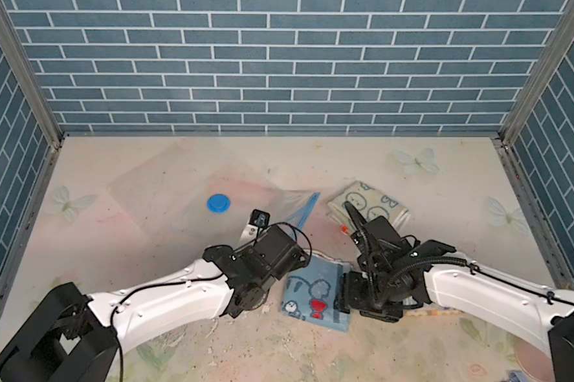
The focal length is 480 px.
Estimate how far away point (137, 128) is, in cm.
127.0
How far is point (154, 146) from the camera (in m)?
1.225
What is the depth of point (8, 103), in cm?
107.2
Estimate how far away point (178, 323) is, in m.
0.554
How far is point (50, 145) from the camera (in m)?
1.270
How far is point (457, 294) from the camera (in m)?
0.594
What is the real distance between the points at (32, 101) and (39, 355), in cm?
85.1
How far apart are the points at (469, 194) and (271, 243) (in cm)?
64.7
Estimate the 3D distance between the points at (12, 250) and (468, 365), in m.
0.978
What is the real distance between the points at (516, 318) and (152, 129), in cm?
98.3
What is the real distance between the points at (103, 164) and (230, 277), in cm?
70.4
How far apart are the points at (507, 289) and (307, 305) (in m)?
0.431
